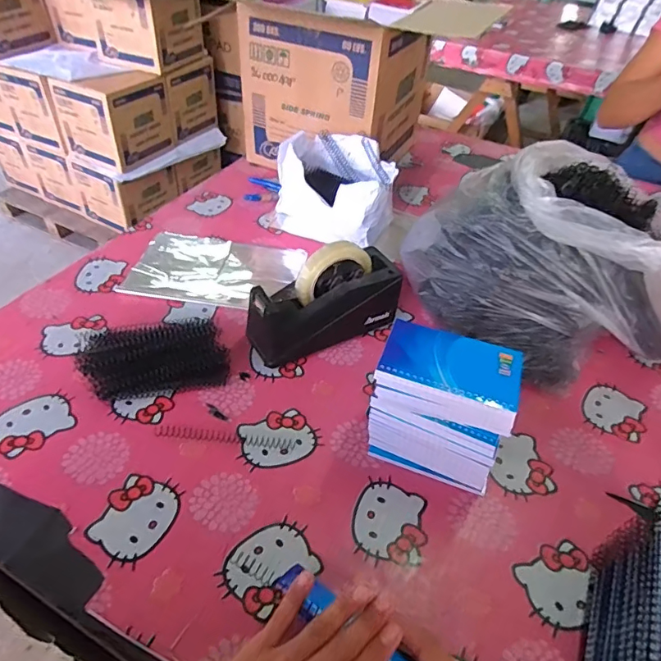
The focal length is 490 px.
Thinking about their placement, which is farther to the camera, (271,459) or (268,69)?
(268,69)

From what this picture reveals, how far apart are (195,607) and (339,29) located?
858 millimetres

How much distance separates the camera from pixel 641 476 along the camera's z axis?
55.7 centimetres

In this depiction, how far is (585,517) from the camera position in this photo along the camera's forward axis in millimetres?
515

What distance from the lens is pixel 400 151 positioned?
1.155m

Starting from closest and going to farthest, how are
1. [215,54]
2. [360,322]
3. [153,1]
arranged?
[360,322]
[153,1]
[215,54]

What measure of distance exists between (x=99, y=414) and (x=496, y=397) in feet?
1.457

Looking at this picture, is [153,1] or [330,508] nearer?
[330,508]

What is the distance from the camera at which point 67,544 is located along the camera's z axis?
46.2cm

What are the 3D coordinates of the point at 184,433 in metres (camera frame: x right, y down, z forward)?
(-0.169, 0.119, 0.563)

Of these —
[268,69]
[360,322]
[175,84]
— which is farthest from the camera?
[175,84]

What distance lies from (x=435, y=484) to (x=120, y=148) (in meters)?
2.004

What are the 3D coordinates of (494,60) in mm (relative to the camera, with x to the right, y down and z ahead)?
(683, -1127, 2024)

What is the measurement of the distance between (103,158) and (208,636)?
6.827 ft

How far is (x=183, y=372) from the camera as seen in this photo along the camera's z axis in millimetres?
608

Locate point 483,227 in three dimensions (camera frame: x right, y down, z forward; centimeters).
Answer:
(19.5, -13.1, 61.7)

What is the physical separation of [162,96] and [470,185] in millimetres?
1874

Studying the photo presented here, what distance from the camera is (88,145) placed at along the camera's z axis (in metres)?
2.031

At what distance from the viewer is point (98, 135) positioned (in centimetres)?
197.7

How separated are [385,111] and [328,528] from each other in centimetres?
76.1

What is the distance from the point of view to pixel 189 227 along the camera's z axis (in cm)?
88.8

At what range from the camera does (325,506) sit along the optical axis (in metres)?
0.508

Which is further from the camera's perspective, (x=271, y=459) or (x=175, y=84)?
(x=175, y=84)
